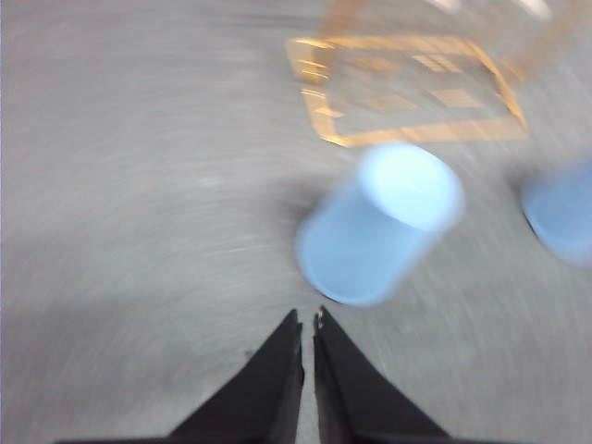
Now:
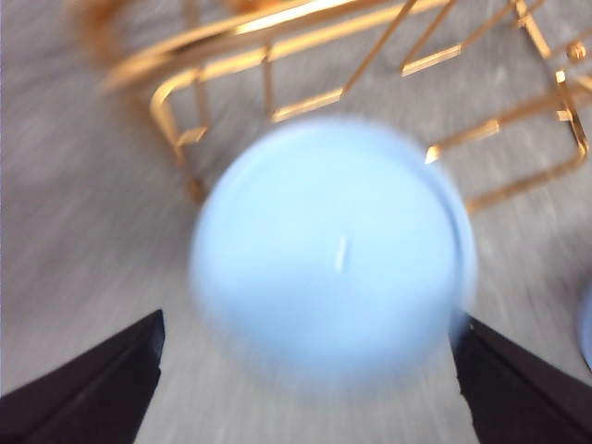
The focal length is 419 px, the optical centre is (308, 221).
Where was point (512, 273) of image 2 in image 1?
[474, 162]
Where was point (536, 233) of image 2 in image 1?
[486, 146]
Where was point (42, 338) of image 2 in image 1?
[200, 133]
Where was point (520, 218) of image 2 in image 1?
[476, 137]
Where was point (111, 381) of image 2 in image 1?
on the gripper
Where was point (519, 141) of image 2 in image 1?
[472, 102]
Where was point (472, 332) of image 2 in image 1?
on the gripper
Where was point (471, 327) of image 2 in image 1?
on the gripper
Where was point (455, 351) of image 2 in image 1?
on the gripper
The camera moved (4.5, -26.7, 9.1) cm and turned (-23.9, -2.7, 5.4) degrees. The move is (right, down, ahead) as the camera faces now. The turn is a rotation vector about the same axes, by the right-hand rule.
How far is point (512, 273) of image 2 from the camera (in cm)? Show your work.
In image 1: (474, 162)
Lens distortion: small
Corrected for the turn = (474, 162) rotated by (23.9, 2.7, -5.4) degrees = (513, -65)
Disparity in y = -65 − 273 = -338 px
Pixels from centre = -65 − 221 = -286 px
Depth = (focal length × move down − pixels from centre × move ahead) / disparity = (419 × (-26.7) − (-286) × 9.1) / (-338) = (-11187.3 − (-2602.6)) / (-338) = -8584.7 / (-338) = 25.4 cm
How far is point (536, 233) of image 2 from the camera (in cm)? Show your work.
In image 1: (486, 146)
Lens distortion: small
Corrected for the turn = (486, 146) rotated by (23.9, 2.7, -5.4) degrees = (530, -90)
Disparity in y = -90 − 233 = -323 px
Pixels from centre = -90 − 221 = -311 px
Depth = (focal length × move down − pixels from centre × move ahead) / disparity = (419 × (-26.7) − (-311) × 9.1) / (-323) = (-11187.3 − (-2830.1)) / (-323) = -8357.2 / (-323) = 25.9 cm
